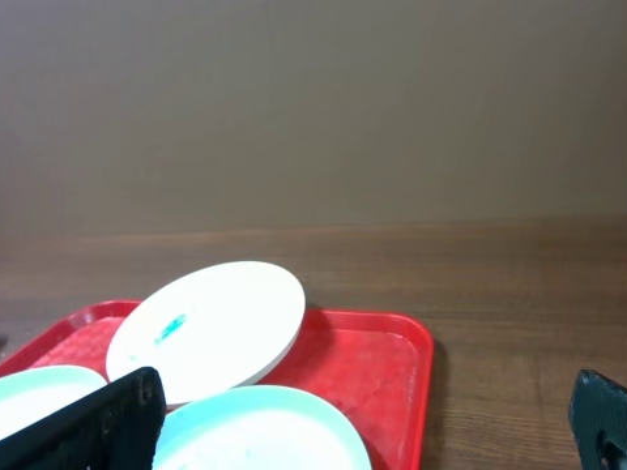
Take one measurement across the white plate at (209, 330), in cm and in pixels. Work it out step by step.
True size ≈ 18.1 cm
Edge pixels: (106, 364), (304, 301)
Size in the image = √((304 − 106)² + (364 − 301)²) = 208 px
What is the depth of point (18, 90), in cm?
63.7
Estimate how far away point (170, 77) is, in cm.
59.1
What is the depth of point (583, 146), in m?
0.545
